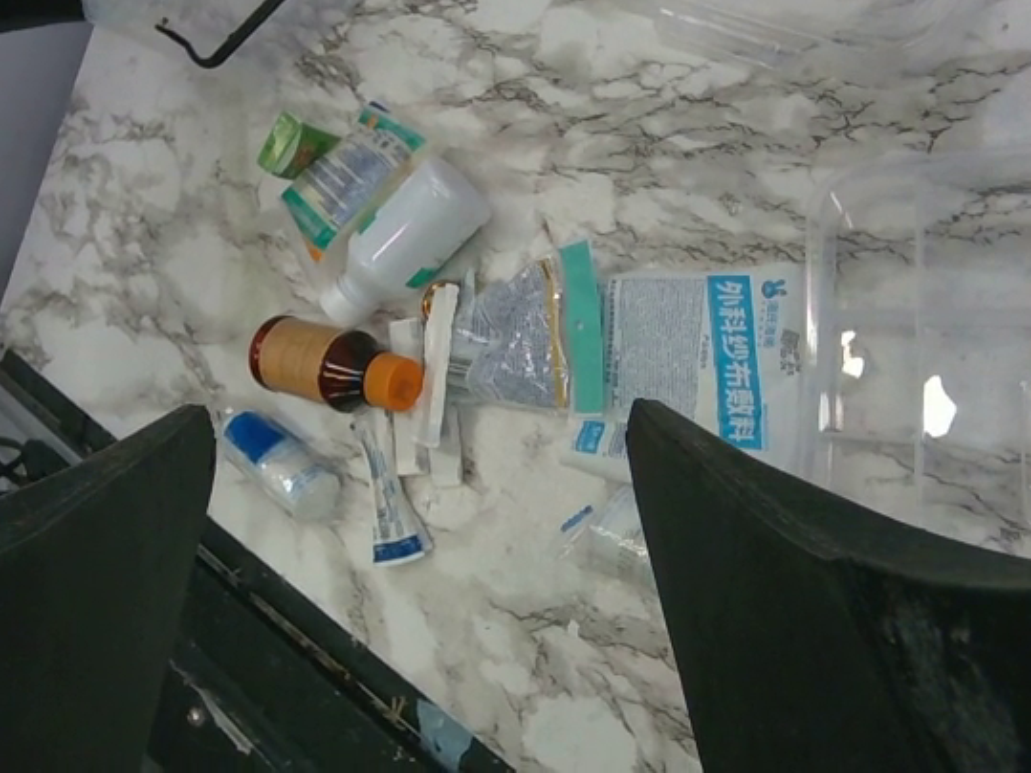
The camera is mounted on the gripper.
Which object has the smaller footprint in reality, the orange cap at pixel x=394, y=379 or the white bottle at pixel x=437, y=209? Answer: orange cap
To get the brown bottle at pixel x=331, y=366 to the horizontal middle of the wrist-camera image, which way does it need to be moved sideways? Answer: right
The brown bottle at pixel x=331, y=366 stays where it is. Does the white bottle at pixel x=437, y=209 need to move up or down in the image to get there? Answer: down
In this gripper camera view, is the brown bottle at pixel x=331, y=366 too wide to fit between fingers that open to 2.6 inches? (Y/N) Answer: N.
Considering the location of the white bottle at pixel x=437, y=209, what displacement along the camera's left/right, up/down and forward/back would the orange cap at pixel x=394, y=379 need to reach it? In inches, please. Answer: 0.8 to the right; 3.3 up; 0.4 back
